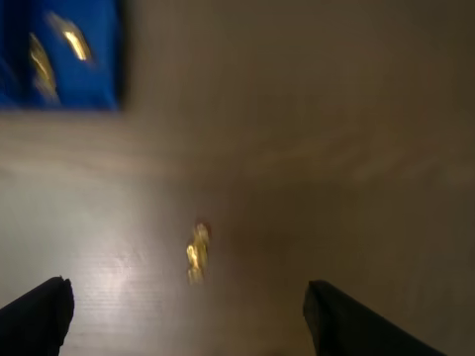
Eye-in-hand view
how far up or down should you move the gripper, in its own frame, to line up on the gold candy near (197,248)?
Down 15.5 cm.
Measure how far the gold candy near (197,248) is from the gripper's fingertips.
Roughly 25.2 cm.
